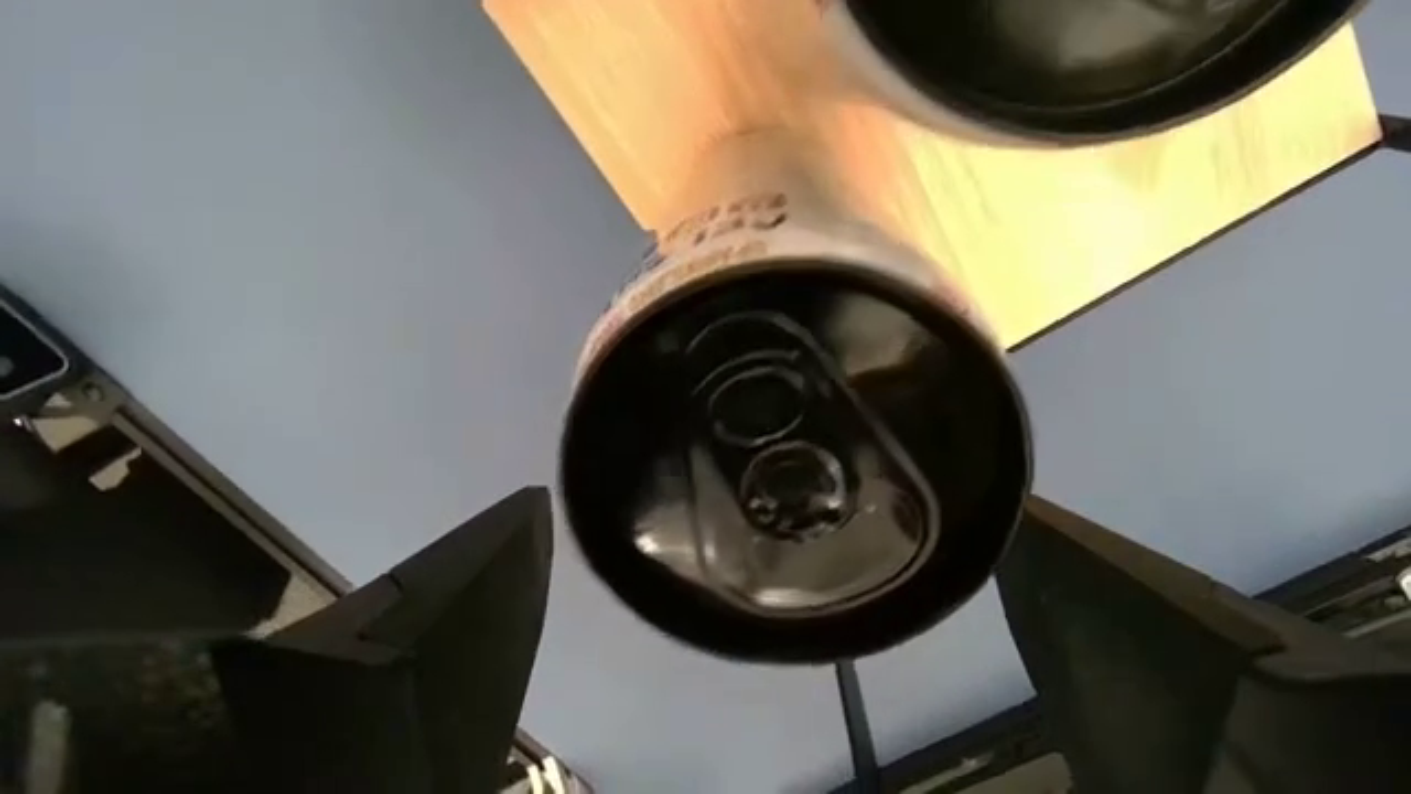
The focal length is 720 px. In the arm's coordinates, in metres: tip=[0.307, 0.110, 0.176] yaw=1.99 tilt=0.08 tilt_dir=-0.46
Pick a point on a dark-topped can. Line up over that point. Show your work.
Dark-topped can: at (796, 459)
Going straight down, the gripper lands at: (785, 523)
Error right in the image ≈ 0.000 m
Error up in the image ≈ 0.020 m
Image right, in the arm's axes = (cos(yaw), sin(yaw)) = (cos(1.99), sin(1.99)) = (-0.407, 0.913)
Image up, in the arm's axes = (-sin(yaw), cos(yaw)) = (-0.913, -0.407)
Move = error right × image right + error up × image up = 0.000 × (-0.407, 0.913) + 0.020 × (-0.913, -0.407) = (-0.018, -0.008) m
Goal = tip + move = (0.307, 0.110) + (-0.018, -0.008) = (0.289, 0.102) m
Length of the move = √((-0.018)² + (-0.008)²) = 0.01970 m
Already lined up (within 0.02 m)? 0.01970 < 0.02, so yes
